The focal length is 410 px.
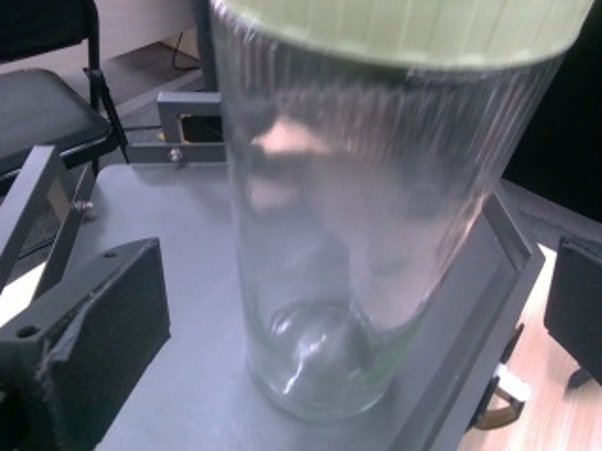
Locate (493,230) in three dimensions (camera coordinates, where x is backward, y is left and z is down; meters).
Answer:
(-0.301, -0.145, 0.004)

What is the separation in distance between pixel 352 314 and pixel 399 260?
2.9 centimetres

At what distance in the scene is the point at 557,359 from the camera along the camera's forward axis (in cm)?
36.4

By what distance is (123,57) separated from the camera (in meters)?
2.027

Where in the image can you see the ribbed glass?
(341,254)

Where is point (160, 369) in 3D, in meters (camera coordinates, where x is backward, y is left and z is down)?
(-0.216, 0.073, 0.075)

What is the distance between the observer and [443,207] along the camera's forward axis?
9.9 centimetres

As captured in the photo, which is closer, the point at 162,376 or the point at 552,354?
the point at 162,376

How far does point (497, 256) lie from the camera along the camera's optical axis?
0.285 m

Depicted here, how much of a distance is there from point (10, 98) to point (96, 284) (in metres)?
1.141

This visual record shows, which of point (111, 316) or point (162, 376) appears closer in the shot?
point (111, 316)

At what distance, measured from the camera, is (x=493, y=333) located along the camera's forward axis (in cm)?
22.0

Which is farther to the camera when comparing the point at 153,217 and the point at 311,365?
the point at 153,217

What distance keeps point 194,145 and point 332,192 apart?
24.6 centimetres

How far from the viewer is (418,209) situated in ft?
0.318

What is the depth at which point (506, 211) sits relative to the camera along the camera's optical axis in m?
0.290

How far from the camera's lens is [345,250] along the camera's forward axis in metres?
0.108

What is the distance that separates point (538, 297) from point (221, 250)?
0.333m
